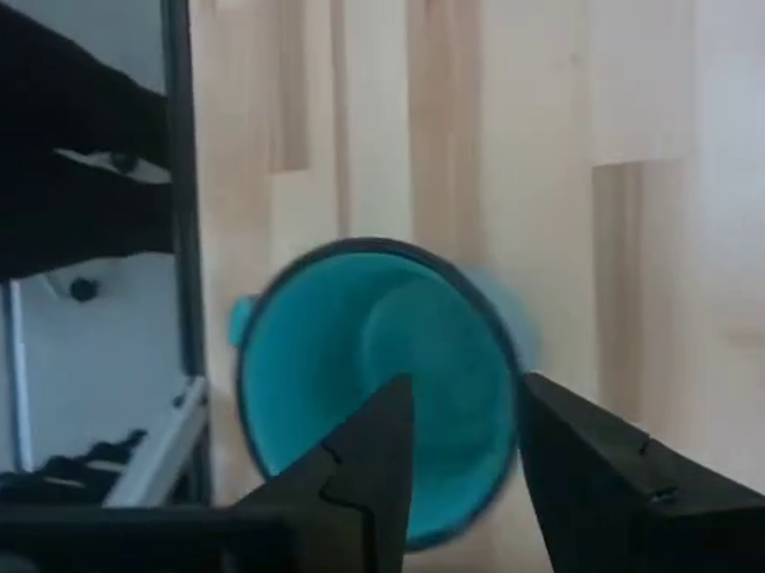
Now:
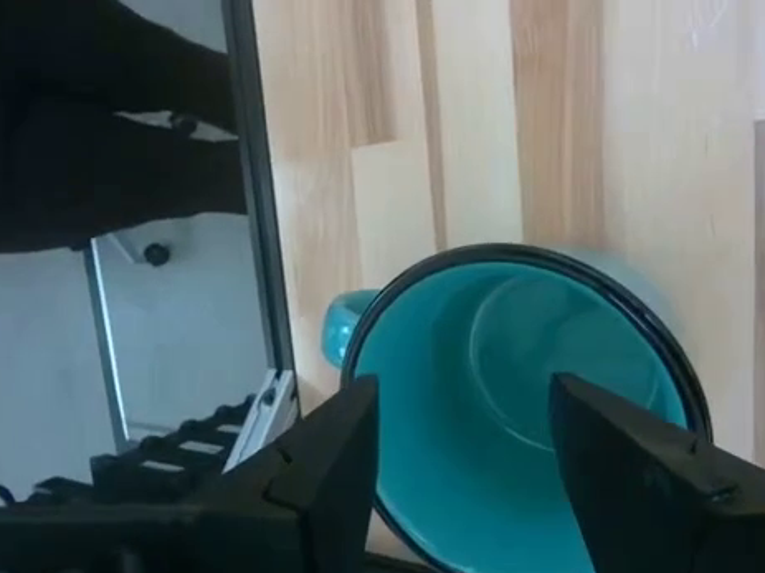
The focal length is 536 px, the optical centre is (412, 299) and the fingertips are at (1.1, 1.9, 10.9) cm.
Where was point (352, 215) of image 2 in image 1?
[268, 234]
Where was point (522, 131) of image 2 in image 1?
[415, 166]
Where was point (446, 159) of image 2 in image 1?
[352, 186]
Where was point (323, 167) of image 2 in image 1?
[243, 191]
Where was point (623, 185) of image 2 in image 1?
[495, 213]
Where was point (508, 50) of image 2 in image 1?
[405, 101]
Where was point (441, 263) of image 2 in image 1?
[336, 249]
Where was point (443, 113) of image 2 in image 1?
[350, 147]
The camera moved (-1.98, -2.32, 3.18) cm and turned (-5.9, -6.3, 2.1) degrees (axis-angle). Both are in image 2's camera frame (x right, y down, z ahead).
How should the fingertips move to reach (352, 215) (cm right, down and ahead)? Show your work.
Same point in image 1: (268, 234)
Lens distortion: small
Corrected for the turn = (268, 234) rotated by (5.9, 6.3, -2.1) degrees = (324, 184)
Disparity in y = 184 - 215 = -31 px
Pixels from centre = 184 - 299 = -115 px
Depth = (focal length · move down - pixels from centre · move ahead) / disparity = (536 · (-2.32) - (-115) · 3.18) / (-31) = (-1243.52 - (-365.7)) / (-31) = -877.82 / (-31) = 28.3 cm
Right of the camera = (x - centre x) · depth / focal length = (352 - 412) · 28.3 / 536 = -3.2 cm
Down from the camera = (y - centre y) · depth / focal length = (215 - 299) · 28.3 / 536 = -4.4 cm
Offset = (right, down, depth) - fingertips = (-3.2, -4.4, 28.3) - (1.1, 1.9, 10.9) = (-4.3, -6.3, 17.4) cm
Is that point where the fingertips would close? no
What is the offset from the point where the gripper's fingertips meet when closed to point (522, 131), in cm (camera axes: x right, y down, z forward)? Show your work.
Same point in image 1: (415, 166)
Lens distortion: small
Corrected for the turn = (415, 166) rotated by (5.9, 6.3, -2.1) degrees = (469, 103)
Disparity in x = 469 - 522 = -53 px
Pixels from centre = 469 - 412 = 57 px
Depth = (focal length · move right - pixels from centre · move ahead) / disparity = (536 · (-1.98) - 57 · 3.18) / (-53) = (-1061.28 - 181.26) / (-53) = -1242.54 / (-53) = 23.4 cm
Right of the camera = (x - centre x) · depth / focal length = (522 - 412) · 23.4 / 536 = 4.8 cm
Down from the camera = (y - centre y) · depth / focal length = (131 - 299) · 23.4 / 536 = -7.3 cm
Offset = (right, down, depth) - fingertips = (4.8, -7.3, 23.4) - (1.1, 1.9, 10.9) = (3.7, -9.2, 12.5) cm
Is that point where the fingertips would close? no
